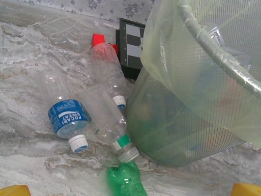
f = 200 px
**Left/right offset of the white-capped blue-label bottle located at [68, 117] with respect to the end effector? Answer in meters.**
left: 0.105

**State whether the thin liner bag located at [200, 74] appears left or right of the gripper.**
right

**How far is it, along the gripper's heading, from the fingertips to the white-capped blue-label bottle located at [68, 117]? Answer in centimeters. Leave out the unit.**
24.8

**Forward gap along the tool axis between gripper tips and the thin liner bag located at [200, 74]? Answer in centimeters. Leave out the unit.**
13.9

